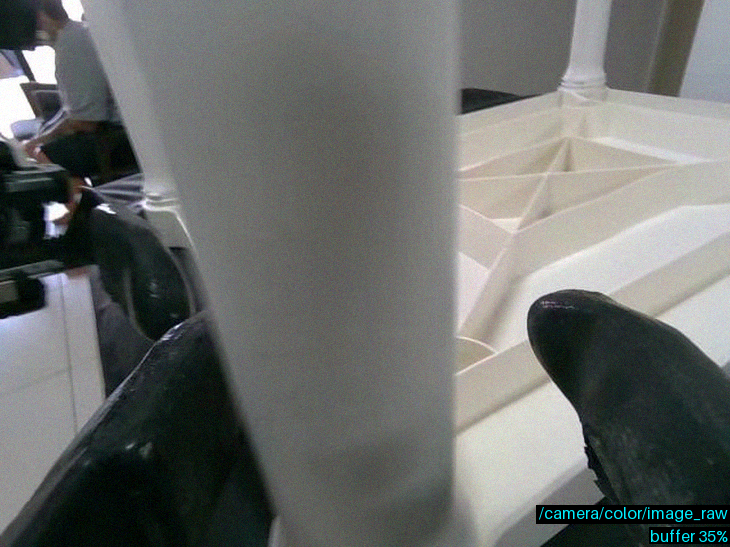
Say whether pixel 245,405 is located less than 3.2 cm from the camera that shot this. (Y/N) N
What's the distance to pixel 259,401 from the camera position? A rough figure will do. 7 cm
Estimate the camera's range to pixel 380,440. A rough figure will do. 7 cm
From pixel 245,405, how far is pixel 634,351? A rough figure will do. 6 cm
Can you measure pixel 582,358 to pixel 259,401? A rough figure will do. 6 cm
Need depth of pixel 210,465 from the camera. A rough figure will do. 7 cm
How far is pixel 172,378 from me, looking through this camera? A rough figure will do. 6 cm
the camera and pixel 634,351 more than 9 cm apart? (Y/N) N
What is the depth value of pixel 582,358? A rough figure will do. 8 cm
